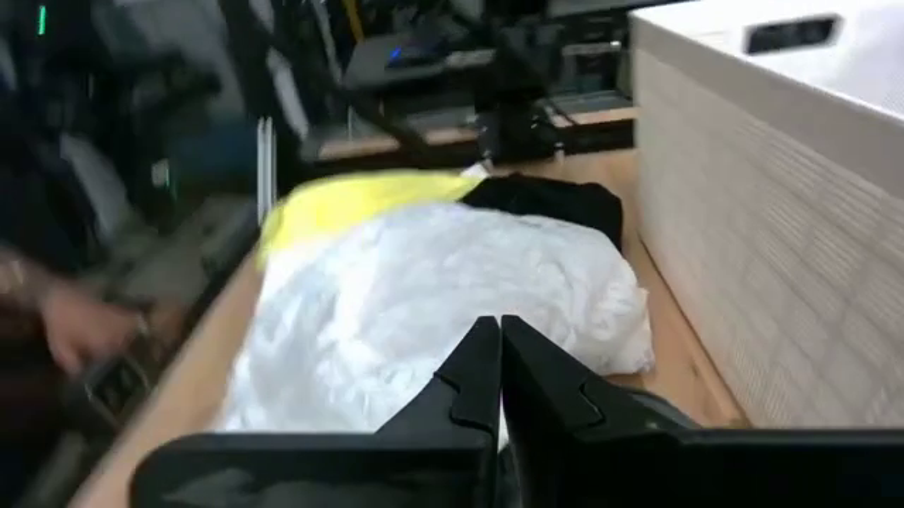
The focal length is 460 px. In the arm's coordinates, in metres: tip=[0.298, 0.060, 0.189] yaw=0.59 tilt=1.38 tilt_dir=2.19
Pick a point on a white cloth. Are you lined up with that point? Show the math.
White cloth: at (377, 295)
Where the gripper would land, going straight down: below the picture
Offset right in the picture: about -0.094 m
Offset up in the picture: about 0.200 m
Picture right, in the arm's axes = (cos(yaw), sin(yaw)) = (cos(0.59), sin(0.59)) = (0.831, 0.556)
Picture up, in the arm's axes = (-sin(yaw), cos(yaw)) = (-0.556, 0.831)
Move = offset right * picture right + offset up * picture up = -0.094 * (0.831, 0.556) + 0.200 * (-0.556, 0.831) = (-0.189, 0.114) m
Target = tip + move = (0.298, 0.060) + (-0.189, 0.114) = (0.109, 0.174) m
Distance to move = sqrt((-0.189)^2 + 0.114^2) = 0.221 m
Lined up (within 0.02 m)? 0.221 >= 0.02, so no
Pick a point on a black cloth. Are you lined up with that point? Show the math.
Black cloth: at (579, 203)
Where the gripper would land, going straight down: below the picture
Offset right in the picture: about 0.091 m
Offset up in the picture: about 0.340 m
Picture right, in the arm's axes = (cos(yaw), sin(yaw)) = (cos(0.59), sin(0.59)) = (0.831, 0.556)
Picture up, in the arm's axes = (-sin(yaw), cos(yaw)) = (-0.556, 0.831)
Move = offset right * picture right + offset up * picture up = 0.091 * (0.831, 0.556) + 0.340 * (-0.556, 0.831) = (-0.113, 0.333) m
Target = tip + move = (0.298, 0.060) + (-0.113, 0.333) = (0.185, 0.393) m
Distance to move = sqrt((-0.113)^2 + 0.333^2) = 0.352 m
Lined up (within 0.02 m)? 0.352 >= 0.02, so no
